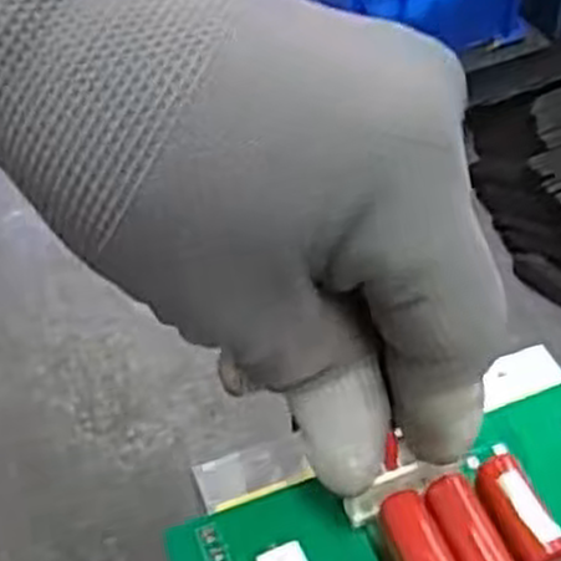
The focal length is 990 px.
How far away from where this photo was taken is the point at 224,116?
6.99 inches

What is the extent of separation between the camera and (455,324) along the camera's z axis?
18.4 centimetres

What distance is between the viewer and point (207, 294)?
0.188 m

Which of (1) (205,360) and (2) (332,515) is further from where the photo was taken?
(1) (205,360)

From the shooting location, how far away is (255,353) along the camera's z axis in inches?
7.86

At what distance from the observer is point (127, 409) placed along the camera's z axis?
0.364 m

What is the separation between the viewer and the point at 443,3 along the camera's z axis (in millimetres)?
458

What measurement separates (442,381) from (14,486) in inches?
7.80

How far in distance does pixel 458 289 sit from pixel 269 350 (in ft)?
0.135

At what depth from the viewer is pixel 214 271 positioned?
183 mm

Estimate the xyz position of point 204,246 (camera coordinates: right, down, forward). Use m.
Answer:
(-0.013, -0.006, 0.180)

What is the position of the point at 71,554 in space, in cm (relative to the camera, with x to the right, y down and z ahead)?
(-6.7, 8.8, 32.9)

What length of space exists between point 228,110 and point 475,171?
266 mm

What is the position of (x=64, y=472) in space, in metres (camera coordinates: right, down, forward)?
(-0.074, 0.066, 0.349)

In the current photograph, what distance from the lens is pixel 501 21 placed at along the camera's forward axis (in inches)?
18.92

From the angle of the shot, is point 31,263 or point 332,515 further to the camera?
point 31,263

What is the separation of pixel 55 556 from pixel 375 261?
0.654 feet

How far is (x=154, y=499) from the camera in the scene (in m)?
0.340

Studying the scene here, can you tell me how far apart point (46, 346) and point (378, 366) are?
20.3 centimetres

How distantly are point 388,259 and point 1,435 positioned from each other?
0.737 ft
